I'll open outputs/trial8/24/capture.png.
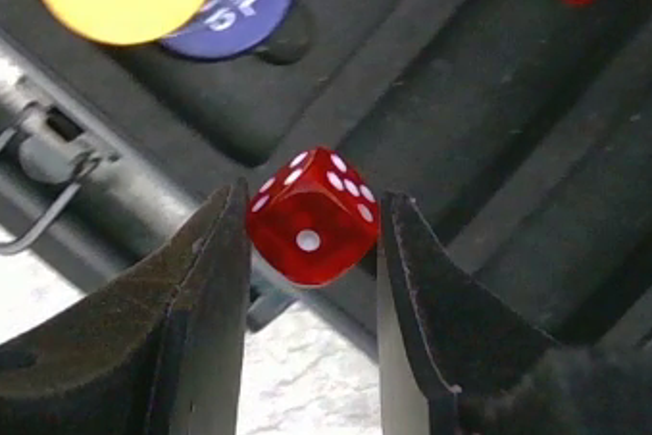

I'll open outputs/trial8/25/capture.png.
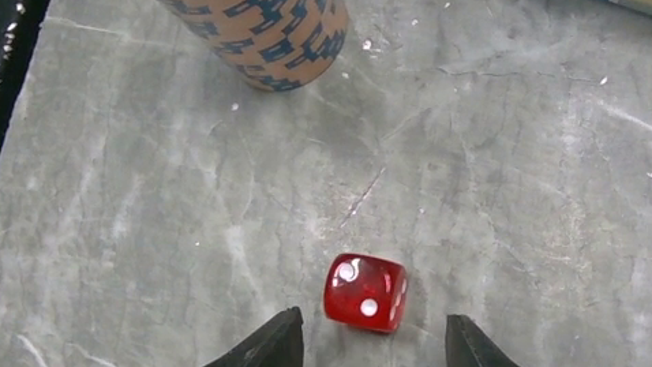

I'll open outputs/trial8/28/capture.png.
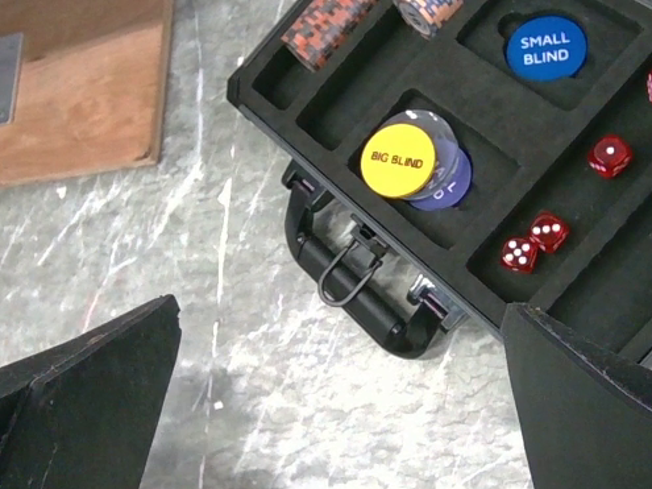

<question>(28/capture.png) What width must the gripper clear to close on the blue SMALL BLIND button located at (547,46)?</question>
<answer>Approx. 4.9cm</answer>
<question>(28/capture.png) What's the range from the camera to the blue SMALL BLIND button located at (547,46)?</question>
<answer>Approx. 36.3cm</answer>
